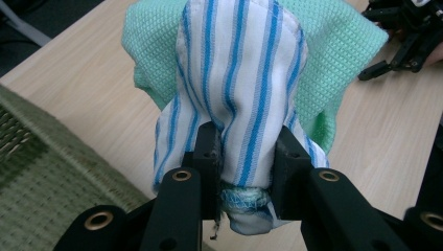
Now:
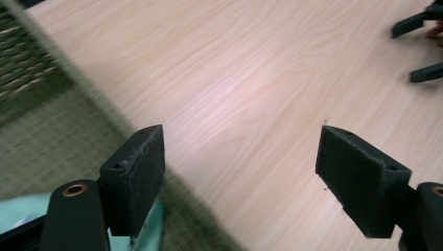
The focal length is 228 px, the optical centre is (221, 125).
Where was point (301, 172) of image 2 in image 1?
hidden
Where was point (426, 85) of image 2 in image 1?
[374, 81]
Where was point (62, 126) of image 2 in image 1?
[55, 177]
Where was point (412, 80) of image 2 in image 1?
[360, 79]
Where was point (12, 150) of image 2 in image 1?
[14, 206]
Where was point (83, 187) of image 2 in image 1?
on the gripper
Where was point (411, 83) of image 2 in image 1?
[361, 81]
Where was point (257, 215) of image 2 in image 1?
hidden
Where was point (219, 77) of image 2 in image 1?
hidden
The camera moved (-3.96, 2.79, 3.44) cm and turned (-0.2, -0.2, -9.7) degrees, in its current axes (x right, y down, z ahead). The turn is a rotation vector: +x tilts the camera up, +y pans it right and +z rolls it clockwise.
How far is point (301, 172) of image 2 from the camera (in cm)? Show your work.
In image 1: hidden, so can't triangulate
Estimated depth ~ 25.7 cm
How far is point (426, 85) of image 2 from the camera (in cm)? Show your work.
In image 1: (374, 81)
Lens distortion: small
Corrected for the turn = (374, 81) rotated by (0.2, 0.2, 9.7) degrees = (381, 107)
Shift in x = 381 - 426 = -45 px
Pixels from centre = 381 - 221 = 160 px
Depth = (focal length * move right - pixels from centre * move ahead) / shift = (228 * (-3.96) - 160 * 3.44) / (-45) = (-902.88 - 550.4) / (-45) = -1453.28 / (-45) = 32.3 cm
